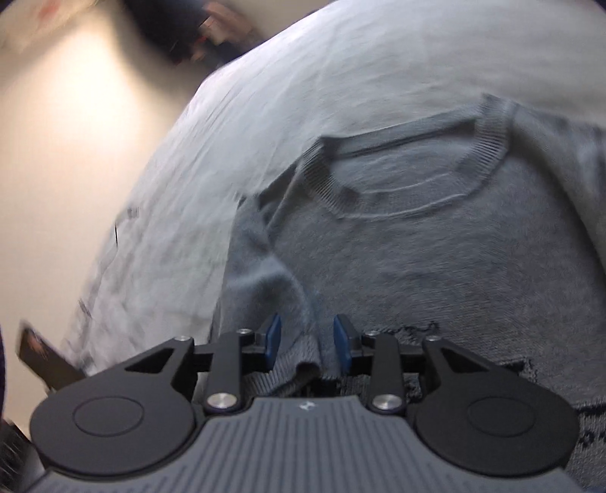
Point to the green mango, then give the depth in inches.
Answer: I don't see the green mango anywhere in the frame.
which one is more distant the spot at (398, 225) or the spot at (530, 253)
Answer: the spot at (398, 225)
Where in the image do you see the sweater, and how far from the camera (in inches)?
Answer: (417, 265), 6.1 in
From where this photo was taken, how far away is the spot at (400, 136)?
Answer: 8.4 in
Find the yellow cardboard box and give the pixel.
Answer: I can't spot any yellow cardboard box.
